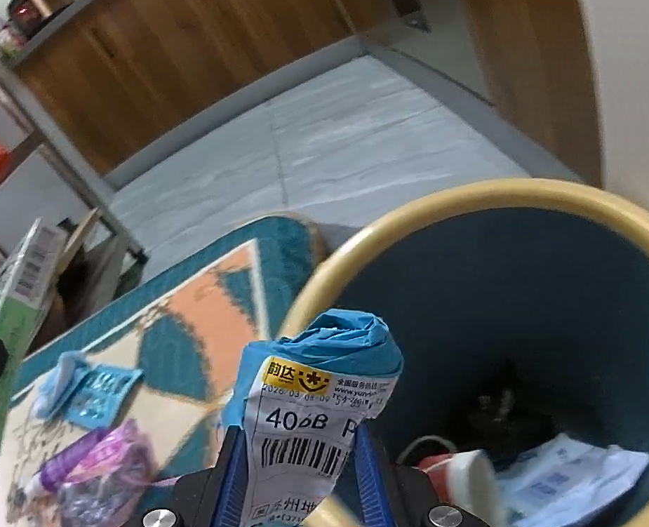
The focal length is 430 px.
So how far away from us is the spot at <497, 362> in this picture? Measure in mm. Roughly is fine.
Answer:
Maybe 368 millimetres.
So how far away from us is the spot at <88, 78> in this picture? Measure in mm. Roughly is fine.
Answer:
Maybe 1411 millimetres.
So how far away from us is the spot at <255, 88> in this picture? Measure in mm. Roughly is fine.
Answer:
Maybe 1590 millimetres.
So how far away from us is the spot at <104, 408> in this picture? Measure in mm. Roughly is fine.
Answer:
Maybe 331 millimetres.
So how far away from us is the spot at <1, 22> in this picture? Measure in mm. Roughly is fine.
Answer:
Maybe 1227 millimetres.
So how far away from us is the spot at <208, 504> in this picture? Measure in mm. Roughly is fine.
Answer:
Maybe 75 millimetres.
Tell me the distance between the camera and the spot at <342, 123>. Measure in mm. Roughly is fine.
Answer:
Around 1148 millimetres.
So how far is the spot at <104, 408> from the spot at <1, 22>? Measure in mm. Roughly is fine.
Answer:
They're about 1880 millimetres apart.
